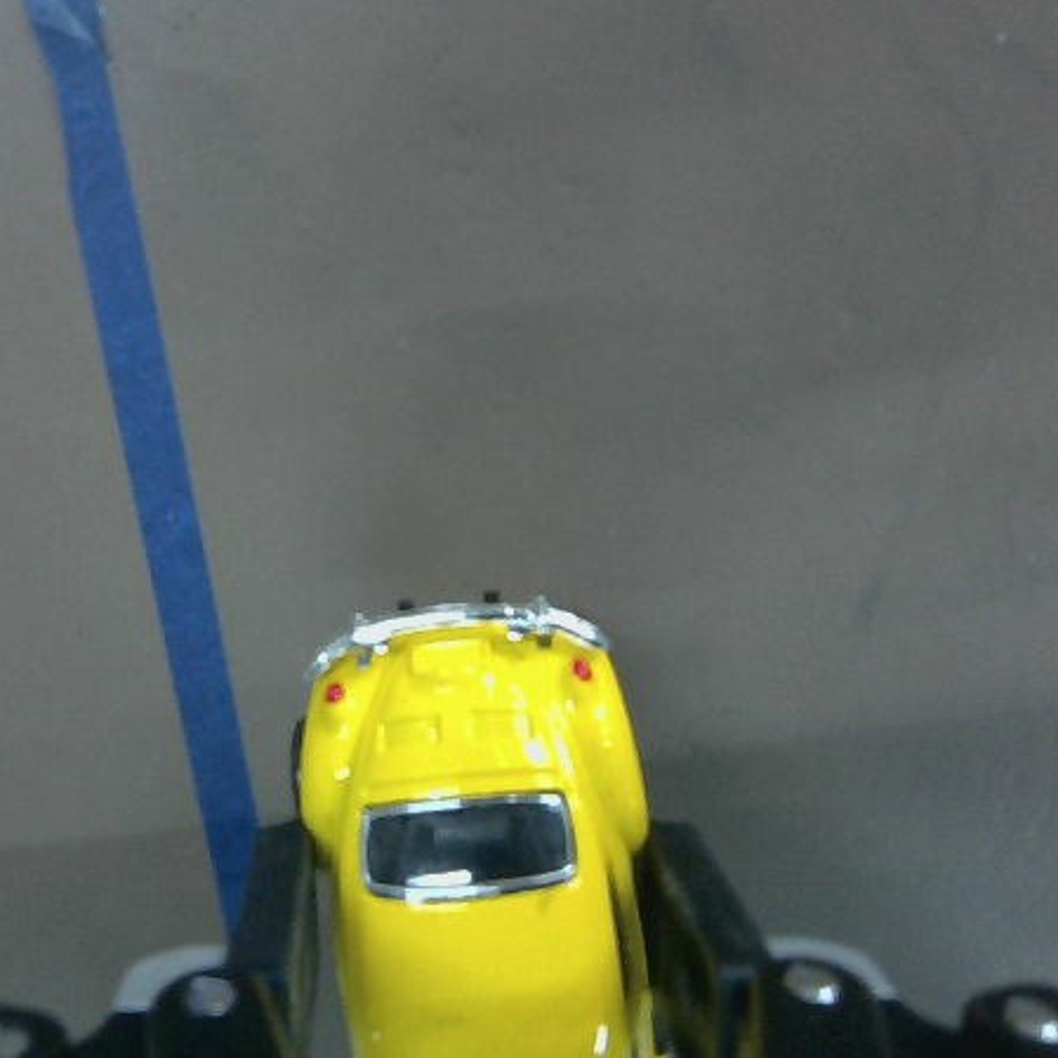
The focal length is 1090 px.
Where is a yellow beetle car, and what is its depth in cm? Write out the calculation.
Location: (472, 799)
Endpoints: (311, 835), (646, 825)
Span in pixels = √((646 - 311)² + (835 - 825)²) = 335 px
Real span ≈ 4.6 cm
Depth = focal length × real span / span in pixels = 1090 × 4.6 / 335 = 15.0 cm
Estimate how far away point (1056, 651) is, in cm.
18.3
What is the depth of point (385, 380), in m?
0.18
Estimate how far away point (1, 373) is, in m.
0.18
